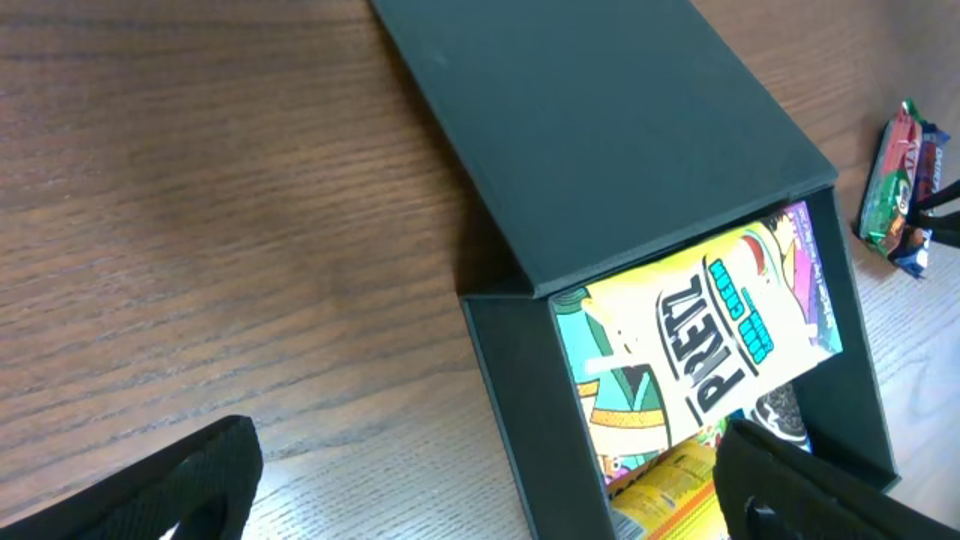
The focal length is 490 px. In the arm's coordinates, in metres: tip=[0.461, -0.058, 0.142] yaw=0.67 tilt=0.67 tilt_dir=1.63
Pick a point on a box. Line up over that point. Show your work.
Box: pixel (632, 147)
Going straight down, the gripper lands at: (350, 362)
Gap right in the image ≈ 0.113 m
Gap up in the image ≈ 0.101 m
Image right, in the arm's axes = (cos(yaw), sin(yaw)) = (cos(0.67), sin(0.67)) = (0.784, 0.621)
Image up, in the arm's axes = (-sin(yaw), cos(yaw)) = (-0.621, 0.784)
Move = gap right × image right + gap up × image up = 0.113 × (0.784, 0.621) + 0.101 × (-0.621, 0.784) = (0.026, 0.149) m
New position = tip + move = (0.461, -0.058) + (0.026, 0.149) = (0.487, 0.091) m
Length of the move = √(0.026² + 0.149²) = 0.151 m
Already lined up (within 0.02 m)? 0.151 ≥ 0.02, so no
